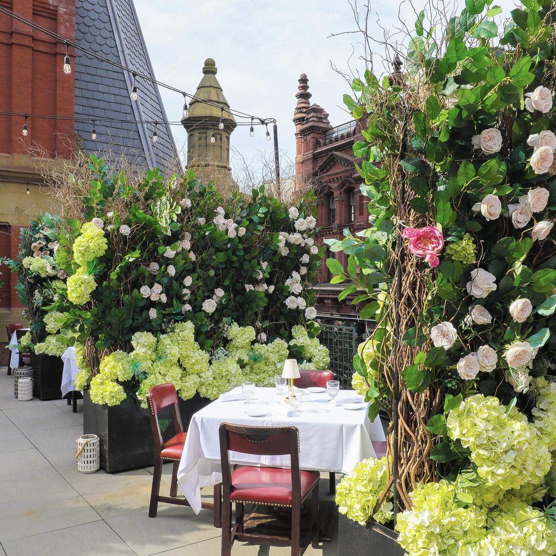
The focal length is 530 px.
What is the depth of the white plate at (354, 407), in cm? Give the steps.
Edge pixels: (342, 406), (364, 407)
Real size ≈ 17.4 cm
Size in pixels = sqrt((364 - 342)^2 + (407 - 406)^2) = 22 px
Depth = focal length * real size / size in pixels = 530 * 17.4 / 22 = 419.2 cm
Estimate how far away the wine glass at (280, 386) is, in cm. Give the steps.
Edge pixels: (280, 376), (281, 395)
Real size ≈ 17.1 cm
Size in pixels = sqrt((281 - 280)^2 + (395 - 376)^2) = 19 px
Depth = focal length * real size / size in pixels = 530 * 17.1 / 19 = 477.0 cm
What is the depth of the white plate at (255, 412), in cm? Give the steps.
Edge pixels: (245, 412), (270, 412)
Real size ≈ 19.4 cm
Size in pixels = 270 - 245 = 25 px
Depth = focal length * real size / size in pixels = 530 * 19.4 / 25 = 411.3 cm
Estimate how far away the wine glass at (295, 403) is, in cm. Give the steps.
Edge pixels: (296, 393), (294, 415)
Real size ≈ 18.0 cm
Size in pixels = sqrt((296 - 294)^2 + (415 - 393)^2) = 22 px
Depth = focal length * real size / size in pixels = 530 * 18.0 / 22 = 433.6 cm
